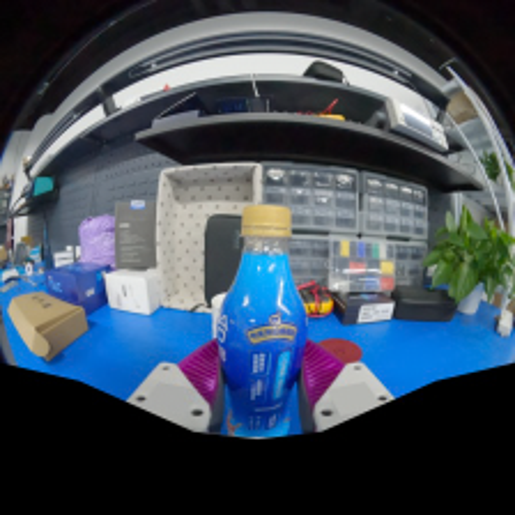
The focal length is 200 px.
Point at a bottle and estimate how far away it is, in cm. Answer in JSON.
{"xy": [260, 332], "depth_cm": 9.4}
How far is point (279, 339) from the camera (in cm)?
9.4
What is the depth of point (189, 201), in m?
0.509
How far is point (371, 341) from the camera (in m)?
0.330
